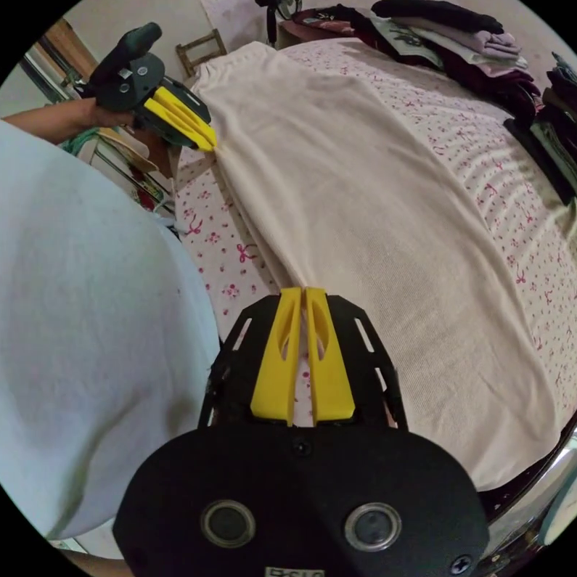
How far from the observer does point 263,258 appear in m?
0.210

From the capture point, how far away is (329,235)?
0.199 m

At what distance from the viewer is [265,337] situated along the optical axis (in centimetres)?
8.4

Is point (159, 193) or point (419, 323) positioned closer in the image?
point (419, 323)

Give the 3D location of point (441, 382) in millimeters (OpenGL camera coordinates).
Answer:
(155, -96, -156)

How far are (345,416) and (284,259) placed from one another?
154mm

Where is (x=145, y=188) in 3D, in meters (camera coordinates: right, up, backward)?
(-0.533, 0.367, -0.589)

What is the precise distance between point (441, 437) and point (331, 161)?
0.343 m

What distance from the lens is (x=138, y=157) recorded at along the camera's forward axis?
50.4 cm

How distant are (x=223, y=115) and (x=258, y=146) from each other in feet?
0.399

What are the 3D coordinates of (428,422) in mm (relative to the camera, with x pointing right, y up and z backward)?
(144, -140, -150)

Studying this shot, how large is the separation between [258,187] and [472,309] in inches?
11.06

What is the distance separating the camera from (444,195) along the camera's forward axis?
0.608 feet

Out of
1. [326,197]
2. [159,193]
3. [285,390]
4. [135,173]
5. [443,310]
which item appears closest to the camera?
[285,390]

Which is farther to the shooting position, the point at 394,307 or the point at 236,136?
the point at 236,136

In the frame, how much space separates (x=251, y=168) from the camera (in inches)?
8.99

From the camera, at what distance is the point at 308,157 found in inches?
8.60

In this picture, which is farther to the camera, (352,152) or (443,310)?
(352,152)

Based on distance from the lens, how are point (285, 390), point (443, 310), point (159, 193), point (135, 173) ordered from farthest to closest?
point (159, 193) → point (135, 173) → point (443, 310) → point (285, 390)

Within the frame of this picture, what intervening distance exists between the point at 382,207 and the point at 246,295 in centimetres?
17.4

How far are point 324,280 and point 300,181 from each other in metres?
0.119

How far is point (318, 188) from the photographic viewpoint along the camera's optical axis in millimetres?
209

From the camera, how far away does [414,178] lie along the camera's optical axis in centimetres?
19.4
